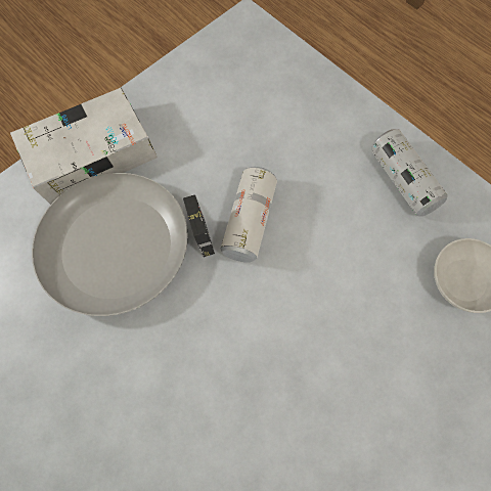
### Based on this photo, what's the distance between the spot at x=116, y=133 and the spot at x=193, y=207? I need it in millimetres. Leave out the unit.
188

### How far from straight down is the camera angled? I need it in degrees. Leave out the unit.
21

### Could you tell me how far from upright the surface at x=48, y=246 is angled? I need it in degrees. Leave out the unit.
57

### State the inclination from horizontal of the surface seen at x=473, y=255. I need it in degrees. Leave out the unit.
42

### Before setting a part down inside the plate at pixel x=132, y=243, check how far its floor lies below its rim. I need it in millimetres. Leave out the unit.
26

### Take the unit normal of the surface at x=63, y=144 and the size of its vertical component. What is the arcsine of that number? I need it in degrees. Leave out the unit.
90

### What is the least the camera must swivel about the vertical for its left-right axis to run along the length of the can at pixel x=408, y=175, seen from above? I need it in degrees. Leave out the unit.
63

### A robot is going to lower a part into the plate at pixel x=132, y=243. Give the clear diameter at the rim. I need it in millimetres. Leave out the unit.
213

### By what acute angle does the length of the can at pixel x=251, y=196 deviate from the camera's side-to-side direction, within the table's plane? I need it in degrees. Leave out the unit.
75

